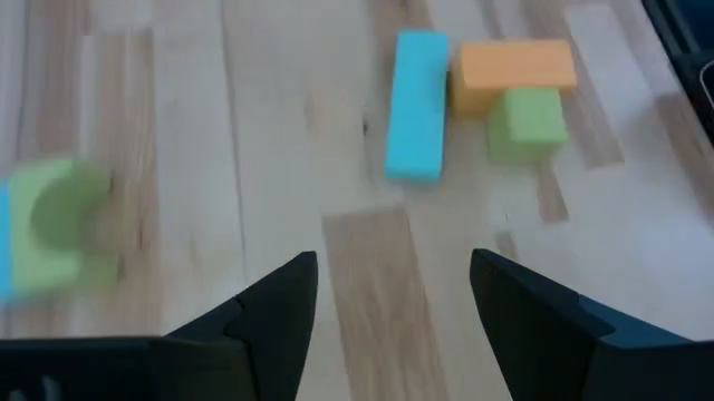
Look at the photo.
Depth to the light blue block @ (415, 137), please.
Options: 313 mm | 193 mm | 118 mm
193 mm
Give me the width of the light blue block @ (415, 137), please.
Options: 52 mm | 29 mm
29 mm
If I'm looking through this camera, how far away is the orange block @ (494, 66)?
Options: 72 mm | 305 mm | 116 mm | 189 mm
189 mm
